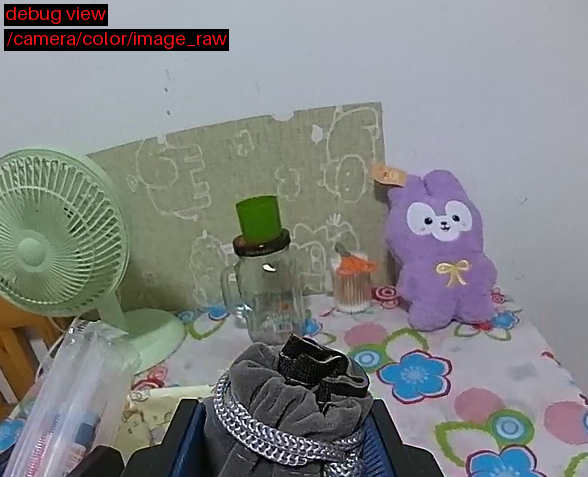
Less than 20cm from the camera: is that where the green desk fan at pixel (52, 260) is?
Nope.
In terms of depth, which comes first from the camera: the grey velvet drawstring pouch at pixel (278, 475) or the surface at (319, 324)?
The grey velvet drawstring pouch at pixel (278, 475).
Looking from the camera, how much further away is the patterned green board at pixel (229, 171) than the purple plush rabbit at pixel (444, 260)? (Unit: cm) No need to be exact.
~11cm.
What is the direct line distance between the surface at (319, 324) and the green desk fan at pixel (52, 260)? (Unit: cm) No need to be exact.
~36cm.
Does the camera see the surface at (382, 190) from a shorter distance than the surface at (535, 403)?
Nope.
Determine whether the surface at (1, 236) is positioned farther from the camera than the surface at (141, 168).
Nope.
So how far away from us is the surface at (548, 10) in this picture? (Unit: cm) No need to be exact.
~53cm.
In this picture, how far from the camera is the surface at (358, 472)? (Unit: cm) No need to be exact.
~9cm.
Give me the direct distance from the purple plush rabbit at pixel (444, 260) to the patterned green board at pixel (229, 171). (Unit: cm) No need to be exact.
~33cm.
